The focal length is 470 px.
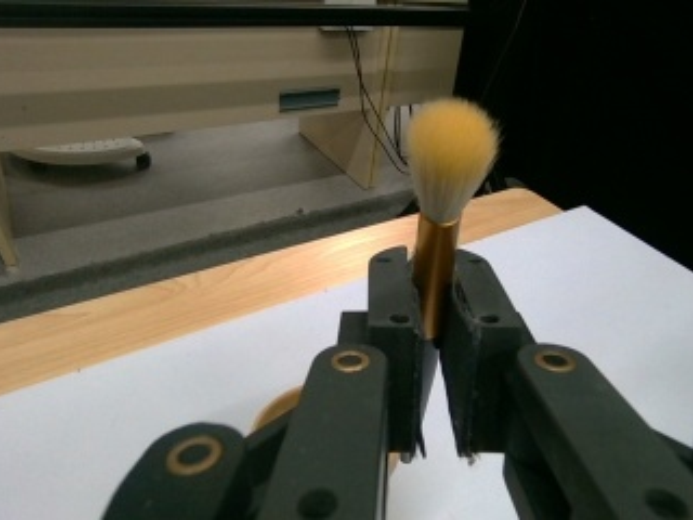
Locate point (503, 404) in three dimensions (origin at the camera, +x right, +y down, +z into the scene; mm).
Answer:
(27, 24, 78)

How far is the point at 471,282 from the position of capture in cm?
9.2

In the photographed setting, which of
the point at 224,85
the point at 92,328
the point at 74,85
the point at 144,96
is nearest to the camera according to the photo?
the point at 92,328

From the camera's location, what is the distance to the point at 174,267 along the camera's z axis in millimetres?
1395

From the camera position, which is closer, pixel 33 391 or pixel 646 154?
pixel 33 391

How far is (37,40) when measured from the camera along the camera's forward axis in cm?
109.7

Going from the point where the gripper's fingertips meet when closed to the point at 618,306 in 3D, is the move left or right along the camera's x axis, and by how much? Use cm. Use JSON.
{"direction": "right", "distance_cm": 25.6}

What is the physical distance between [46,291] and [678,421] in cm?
140.0

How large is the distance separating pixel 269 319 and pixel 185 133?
191.2cm

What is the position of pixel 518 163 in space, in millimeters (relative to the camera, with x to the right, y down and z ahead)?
(563, -315, 1500)

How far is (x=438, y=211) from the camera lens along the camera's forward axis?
0.267 ft

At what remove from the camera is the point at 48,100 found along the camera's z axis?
3.841ft

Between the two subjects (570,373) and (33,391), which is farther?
(33,391)

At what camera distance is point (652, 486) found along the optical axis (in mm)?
46

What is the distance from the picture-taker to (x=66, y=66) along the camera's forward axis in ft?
3.767

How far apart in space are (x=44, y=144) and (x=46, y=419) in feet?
3.719

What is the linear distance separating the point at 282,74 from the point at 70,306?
118.6cm

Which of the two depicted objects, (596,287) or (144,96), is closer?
(596,287)

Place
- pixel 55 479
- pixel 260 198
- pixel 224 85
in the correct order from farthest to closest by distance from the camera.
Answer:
pixel 260 198 > pixel 224 85 > pixel 55 479

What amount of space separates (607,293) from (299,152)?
5.706ft

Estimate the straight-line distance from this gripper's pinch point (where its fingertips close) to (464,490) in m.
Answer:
0.238

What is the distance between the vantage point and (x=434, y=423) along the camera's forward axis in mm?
333

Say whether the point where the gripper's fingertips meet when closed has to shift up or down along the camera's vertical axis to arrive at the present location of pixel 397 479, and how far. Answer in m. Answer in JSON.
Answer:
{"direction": "down", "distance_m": 0.133}

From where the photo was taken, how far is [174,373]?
0.350m

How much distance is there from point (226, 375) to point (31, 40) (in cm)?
111.9

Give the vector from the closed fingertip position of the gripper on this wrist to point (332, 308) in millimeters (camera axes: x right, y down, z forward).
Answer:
(-29, 35, 304)

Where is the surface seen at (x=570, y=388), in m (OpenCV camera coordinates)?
(0.031, 0.018, 0.062)
